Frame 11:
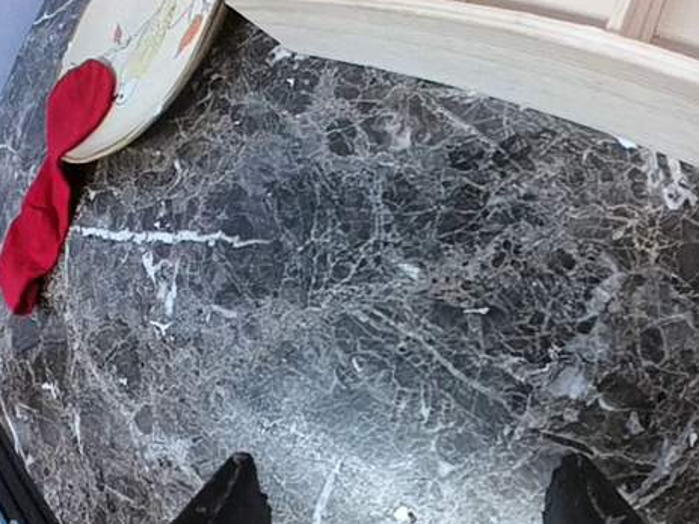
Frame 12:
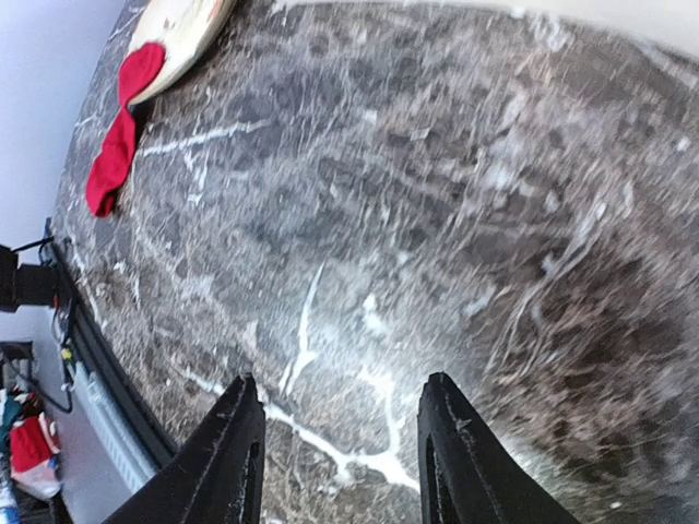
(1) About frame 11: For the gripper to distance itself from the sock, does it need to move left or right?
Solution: right
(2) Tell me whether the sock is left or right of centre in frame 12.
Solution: left
